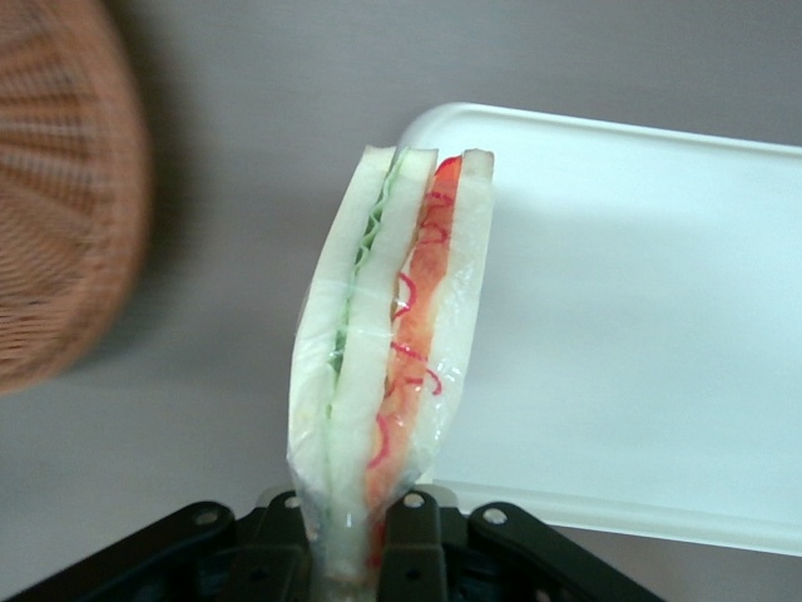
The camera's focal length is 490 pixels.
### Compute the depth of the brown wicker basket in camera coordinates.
26.5 centimeters.

